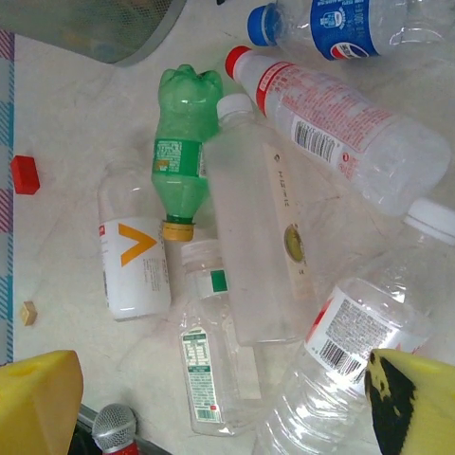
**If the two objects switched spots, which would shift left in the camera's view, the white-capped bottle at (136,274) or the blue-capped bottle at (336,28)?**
the blue-capped bottle

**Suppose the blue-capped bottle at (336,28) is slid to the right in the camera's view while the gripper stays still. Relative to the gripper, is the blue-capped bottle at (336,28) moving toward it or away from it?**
away from it

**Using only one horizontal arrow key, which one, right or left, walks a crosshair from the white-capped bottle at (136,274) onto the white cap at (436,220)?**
right

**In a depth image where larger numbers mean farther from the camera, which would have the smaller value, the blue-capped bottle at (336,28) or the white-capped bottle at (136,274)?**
the blue-capped bottle

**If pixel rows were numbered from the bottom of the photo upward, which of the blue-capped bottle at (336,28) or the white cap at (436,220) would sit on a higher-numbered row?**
the blue-capped bottle

